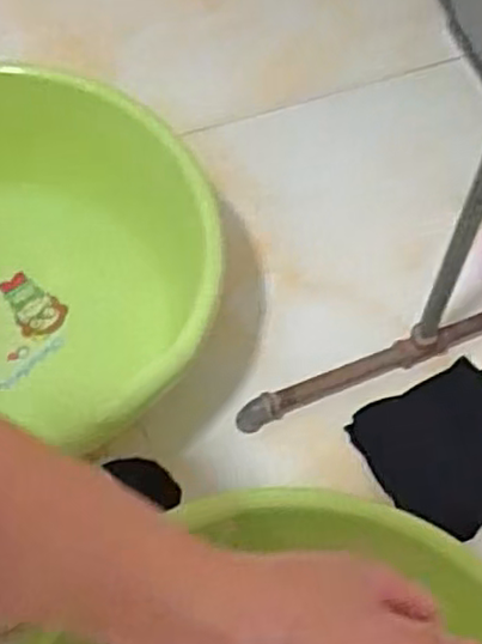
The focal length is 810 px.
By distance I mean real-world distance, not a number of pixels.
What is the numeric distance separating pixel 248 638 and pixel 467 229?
0.559 m

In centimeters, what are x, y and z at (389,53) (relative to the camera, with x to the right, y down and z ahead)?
(20.1, -35.5, 118.4)

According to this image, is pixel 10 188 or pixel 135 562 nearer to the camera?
pixel 135 562

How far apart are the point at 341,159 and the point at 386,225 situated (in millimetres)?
117

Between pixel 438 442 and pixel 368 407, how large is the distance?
3.23 inches

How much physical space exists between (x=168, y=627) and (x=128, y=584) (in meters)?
0.023

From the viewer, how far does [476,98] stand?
1.137 m

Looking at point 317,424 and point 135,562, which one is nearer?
point 135,562

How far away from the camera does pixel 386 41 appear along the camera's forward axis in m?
1.197

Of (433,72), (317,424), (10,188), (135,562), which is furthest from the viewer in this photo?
(433,72)

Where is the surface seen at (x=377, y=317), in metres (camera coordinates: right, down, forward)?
(0.159, -0.001, 0.962)

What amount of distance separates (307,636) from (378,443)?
23.15 inches

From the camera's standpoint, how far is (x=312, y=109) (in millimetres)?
1119

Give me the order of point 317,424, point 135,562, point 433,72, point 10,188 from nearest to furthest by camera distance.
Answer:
point 135,562
point 317,424
point 10,188
point 433,72

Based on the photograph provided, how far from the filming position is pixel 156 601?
266 mm

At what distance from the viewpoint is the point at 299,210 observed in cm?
118.8

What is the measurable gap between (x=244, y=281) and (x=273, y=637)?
65.5cm

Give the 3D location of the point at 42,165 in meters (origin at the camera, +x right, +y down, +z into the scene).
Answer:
(-0.223, -0.170, 0.955)

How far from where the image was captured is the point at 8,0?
128.8 centimetres

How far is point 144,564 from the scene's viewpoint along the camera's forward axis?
0.870ft

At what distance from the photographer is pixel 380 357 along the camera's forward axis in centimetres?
90.2

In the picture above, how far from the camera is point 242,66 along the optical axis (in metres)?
1.222

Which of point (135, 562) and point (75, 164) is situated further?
point (75, 164)
